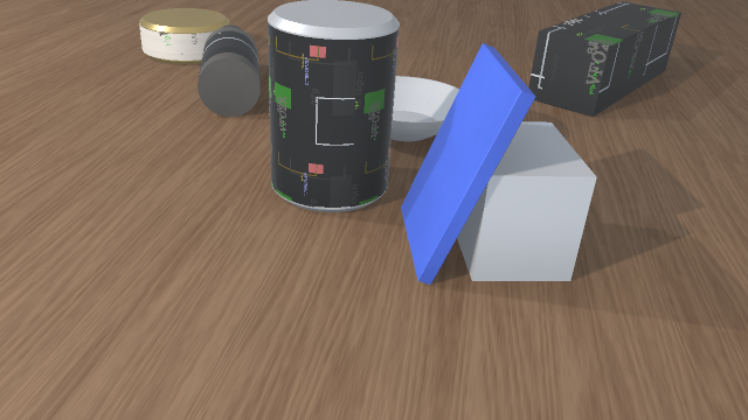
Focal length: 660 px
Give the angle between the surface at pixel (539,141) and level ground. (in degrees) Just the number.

0

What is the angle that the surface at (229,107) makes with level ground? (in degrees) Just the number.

90

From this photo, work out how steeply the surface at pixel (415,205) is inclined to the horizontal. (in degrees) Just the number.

70

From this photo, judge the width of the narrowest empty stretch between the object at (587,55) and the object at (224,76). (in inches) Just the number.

9.3

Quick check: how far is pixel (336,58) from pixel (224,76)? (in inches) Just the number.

7.2

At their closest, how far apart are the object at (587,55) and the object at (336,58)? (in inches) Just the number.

8.5

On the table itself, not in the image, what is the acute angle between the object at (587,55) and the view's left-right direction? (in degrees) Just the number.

51

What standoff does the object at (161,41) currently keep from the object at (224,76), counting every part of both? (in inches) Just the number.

0.3

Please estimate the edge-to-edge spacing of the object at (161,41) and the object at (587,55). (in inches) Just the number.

11.5

